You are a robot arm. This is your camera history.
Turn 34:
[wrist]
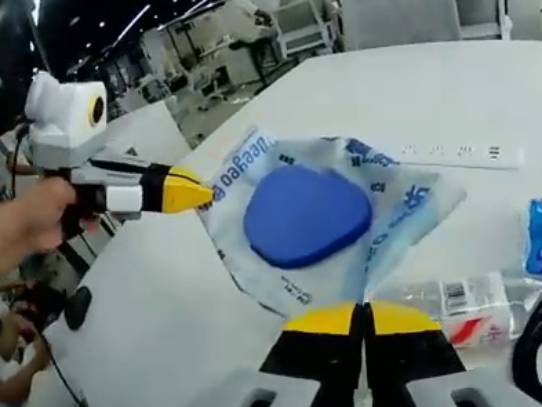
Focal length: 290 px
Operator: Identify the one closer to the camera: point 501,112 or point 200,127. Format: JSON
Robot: {"estimate": "point 501,112"}
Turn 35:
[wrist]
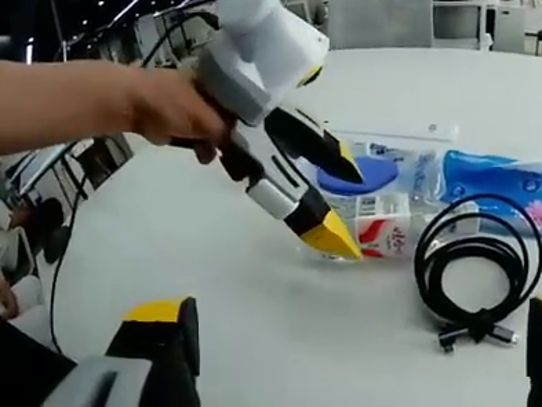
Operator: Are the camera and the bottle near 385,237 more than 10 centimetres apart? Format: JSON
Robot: {"estimate": true}
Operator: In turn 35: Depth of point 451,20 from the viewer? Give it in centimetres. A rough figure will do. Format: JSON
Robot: {"estimate_cm": 128}
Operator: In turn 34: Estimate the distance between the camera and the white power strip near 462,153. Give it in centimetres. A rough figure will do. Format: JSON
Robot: {"estimate_cm": 34}
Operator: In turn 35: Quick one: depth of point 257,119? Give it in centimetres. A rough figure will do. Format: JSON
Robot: {"estimate_cm": 18}
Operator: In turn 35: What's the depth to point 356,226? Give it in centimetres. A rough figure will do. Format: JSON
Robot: {"estimate_cm": 25}
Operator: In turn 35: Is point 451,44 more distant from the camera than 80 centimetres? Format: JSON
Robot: {"estimate": true}
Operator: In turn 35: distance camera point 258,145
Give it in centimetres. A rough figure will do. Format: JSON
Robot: {"estimate_cm": 19}
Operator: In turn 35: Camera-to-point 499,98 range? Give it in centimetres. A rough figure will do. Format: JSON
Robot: {"estimate_cm": 43}
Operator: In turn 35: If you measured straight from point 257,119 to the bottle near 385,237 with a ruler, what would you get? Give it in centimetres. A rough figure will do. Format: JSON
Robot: {"estimate_cm": 15}
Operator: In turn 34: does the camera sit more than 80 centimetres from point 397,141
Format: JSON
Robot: {"estimate": false}
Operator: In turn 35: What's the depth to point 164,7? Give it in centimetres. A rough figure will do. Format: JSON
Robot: {"estimate_cm": 507}
